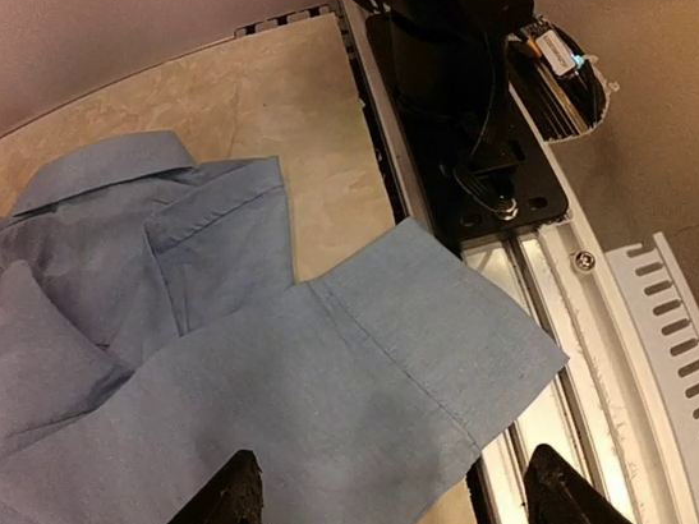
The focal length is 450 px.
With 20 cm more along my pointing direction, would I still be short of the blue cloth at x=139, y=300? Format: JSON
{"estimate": false}

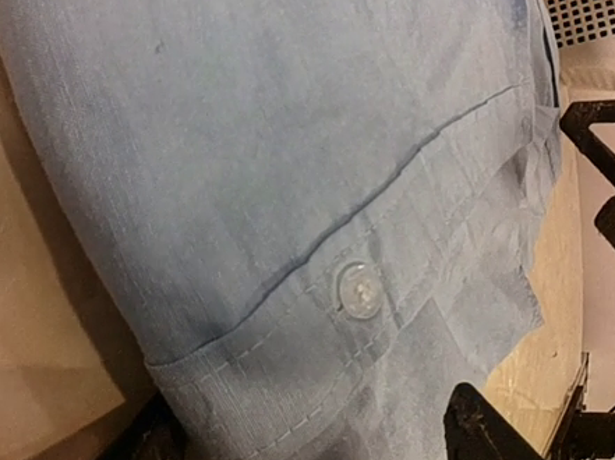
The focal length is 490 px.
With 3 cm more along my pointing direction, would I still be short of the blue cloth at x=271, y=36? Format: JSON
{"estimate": true}

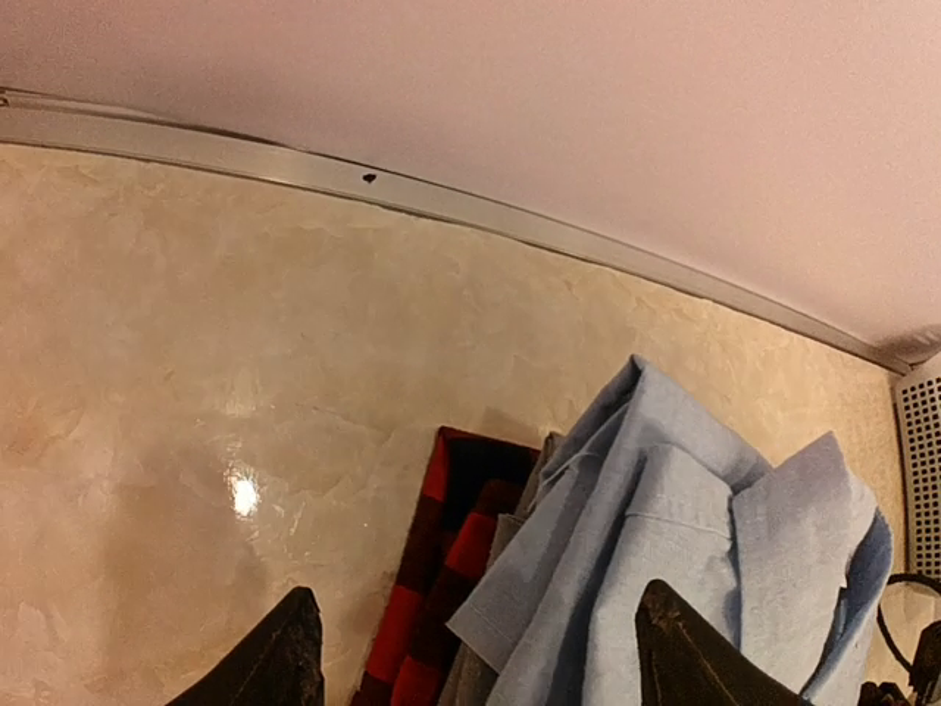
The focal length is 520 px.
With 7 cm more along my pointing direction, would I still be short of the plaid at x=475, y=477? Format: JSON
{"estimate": true}

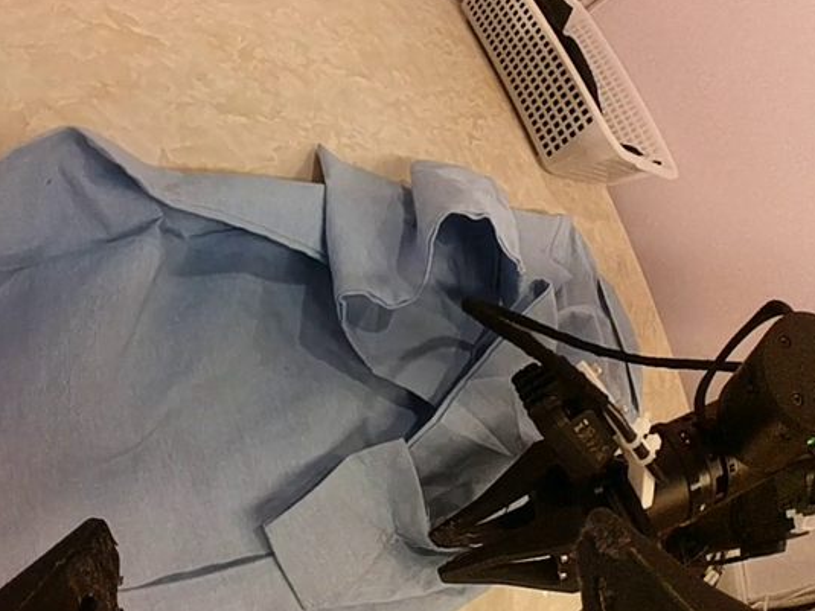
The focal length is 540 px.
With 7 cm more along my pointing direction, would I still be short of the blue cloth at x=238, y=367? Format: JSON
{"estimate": true}

